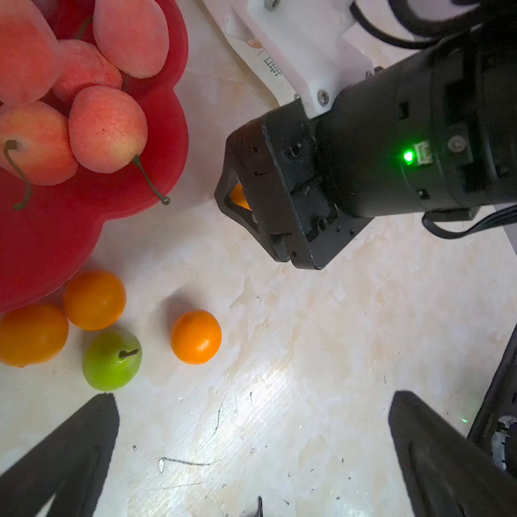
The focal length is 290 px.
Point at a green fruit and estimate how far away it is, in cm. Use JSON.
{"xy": [113, 358], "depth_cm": 15.5}
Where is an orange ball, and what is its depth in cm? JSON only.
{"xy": [196, 329], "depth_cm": 18.3}
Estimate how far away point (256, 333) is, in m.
0.23
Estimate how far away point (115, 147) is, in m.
0.15
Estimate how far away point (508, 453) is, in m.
0.32
